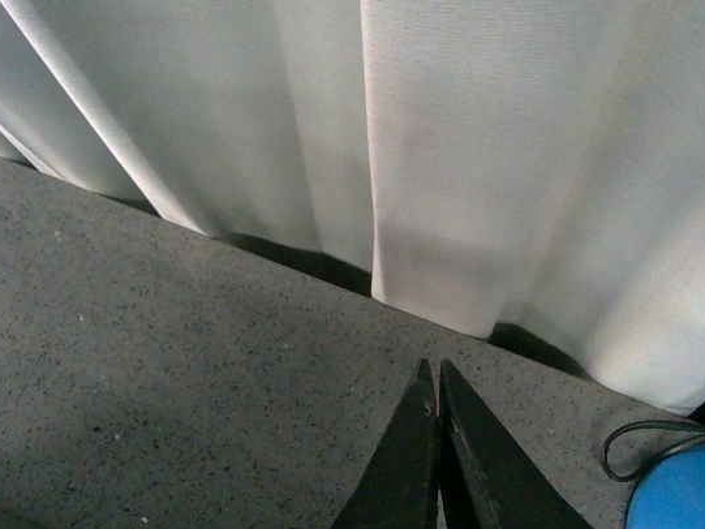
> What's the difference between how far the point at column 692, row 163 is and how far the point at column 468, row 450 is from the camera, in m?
0.142 m
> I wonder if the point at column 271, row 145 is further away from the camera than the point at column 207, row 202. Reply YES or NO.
NO
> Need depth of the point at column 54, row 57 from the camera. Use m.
0.279 m
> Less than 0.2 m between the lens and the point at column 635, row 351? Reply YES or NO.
NO
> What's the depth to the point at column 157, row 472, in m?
0.337 m
